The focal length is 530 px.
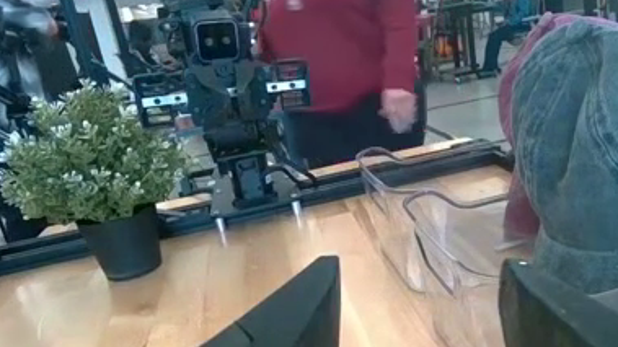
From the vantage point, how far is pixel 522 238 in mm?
519

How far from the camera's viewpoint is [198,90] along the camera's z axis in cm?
59.2

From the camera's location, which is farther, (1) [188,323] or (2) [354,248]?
(2) [354,248]

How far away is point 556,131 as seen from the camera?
318mm

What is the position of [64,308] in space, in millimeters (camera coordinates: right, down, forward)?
(-269, 151, 613)

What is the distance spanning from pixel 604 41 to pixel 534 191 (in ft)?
0.346

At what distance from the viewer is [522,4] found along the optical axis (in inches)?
200.92

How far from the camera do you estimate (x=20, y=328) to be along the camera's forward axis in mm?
591

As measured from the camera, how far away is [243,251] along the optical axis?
0.665m

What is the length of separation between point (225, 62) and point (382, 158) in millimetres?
377

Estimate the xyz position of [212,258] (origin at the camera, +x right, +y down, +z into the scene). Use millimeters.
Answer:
(-117, 106, 669)

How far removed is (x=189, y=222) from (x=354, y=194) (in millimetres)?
241

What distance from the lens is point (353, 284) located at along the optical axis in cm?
52.7

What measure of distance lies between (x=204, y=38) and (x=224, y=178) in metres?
0.302

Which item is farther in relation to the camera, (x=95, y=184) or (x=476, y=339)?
(x=95, y=184)

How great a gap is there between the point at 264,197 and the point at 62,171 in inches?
11.12

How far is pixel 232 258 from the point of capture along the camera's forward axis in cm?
65.6

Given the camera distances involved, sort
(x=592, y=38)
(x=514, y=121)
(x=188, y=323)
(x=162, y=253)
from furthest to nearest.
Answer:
(x=162, y=253) → (x=188, y=323) → (x=514, y=121) → (x=592, y=38)

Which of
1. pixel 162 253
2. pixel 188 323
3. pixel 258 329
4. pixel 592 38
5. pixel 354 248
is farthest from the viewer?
pixel 162 253

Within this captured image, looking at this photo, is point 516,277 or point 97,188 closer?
point 516,277

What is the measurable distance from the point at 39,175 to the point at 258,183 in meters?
0.284

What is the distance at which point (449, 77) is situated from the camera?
551.6 cm

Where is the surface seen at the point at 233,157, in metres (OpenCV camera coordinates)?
(-0.101, -0.022, 0.756)
